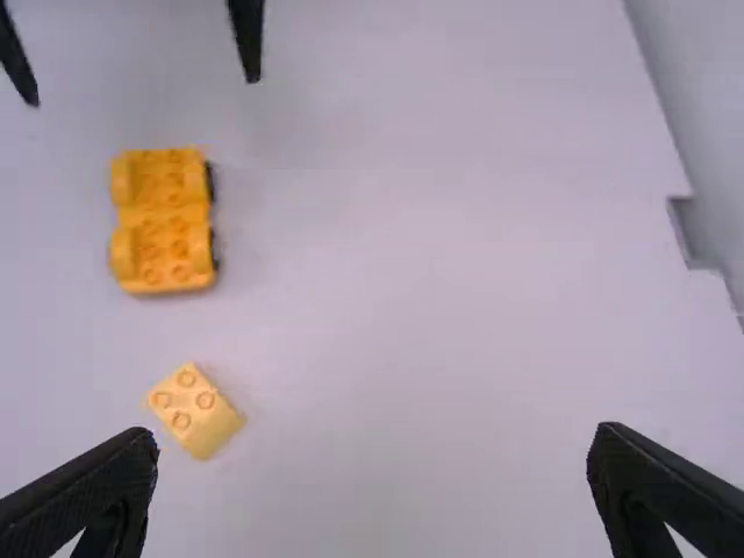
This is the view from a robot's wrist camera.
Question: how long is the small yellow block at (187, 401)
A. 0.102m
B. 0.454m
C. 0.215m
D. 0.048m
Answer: D. 0.048m

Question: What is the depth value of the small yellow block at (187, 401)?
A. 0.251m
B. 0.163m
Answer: A. 0.251m

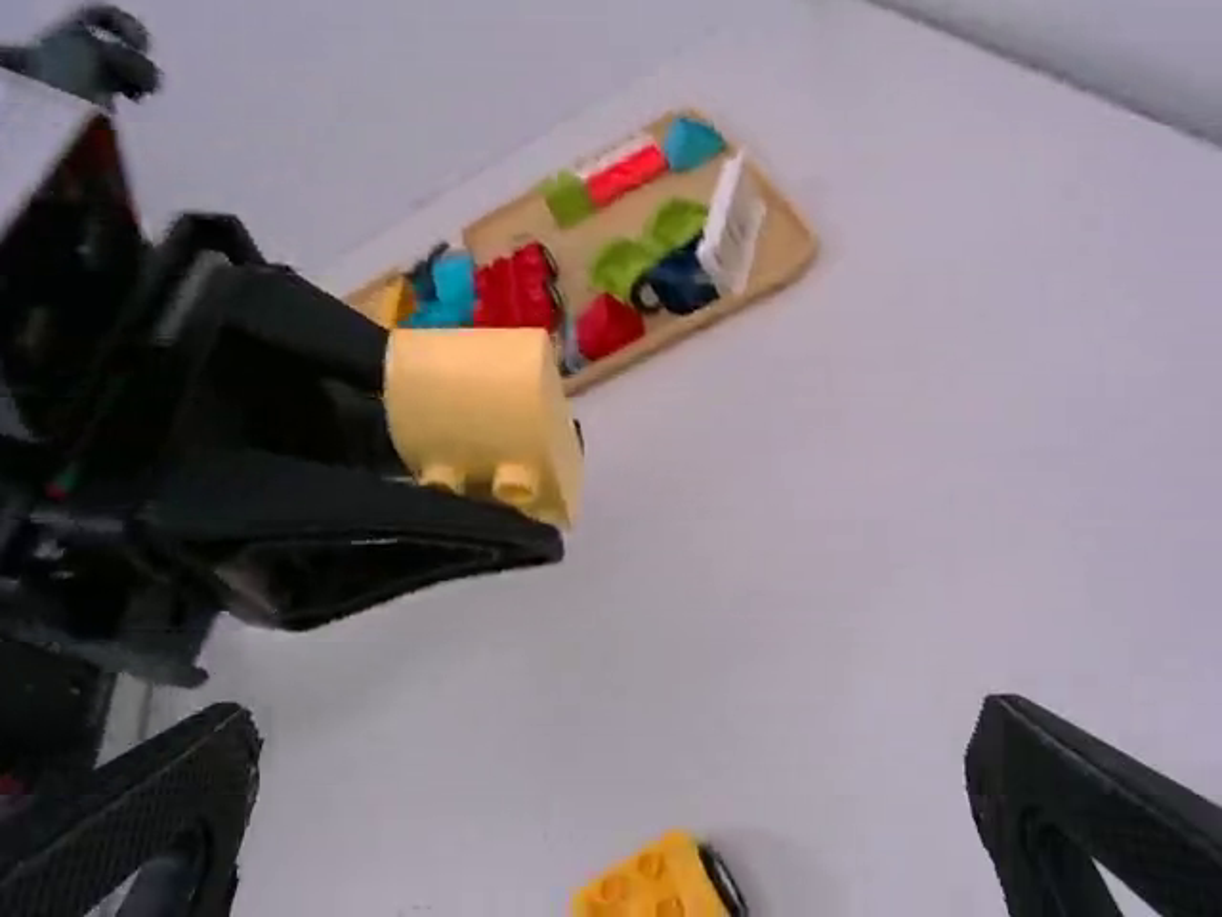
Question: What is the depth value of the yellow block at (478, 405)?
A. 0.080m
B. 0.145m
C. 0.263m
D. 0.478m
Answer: B. 0.145m

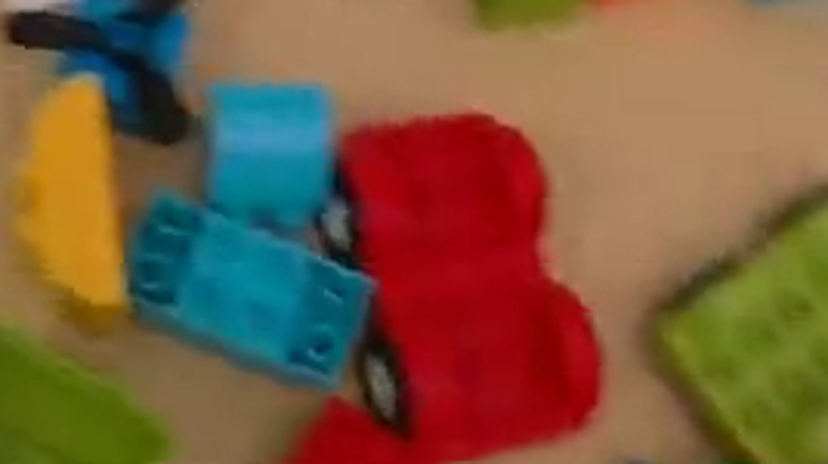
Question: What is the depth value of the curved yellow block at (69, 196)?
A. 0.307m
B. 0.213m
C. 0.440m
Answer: A. 0.307m

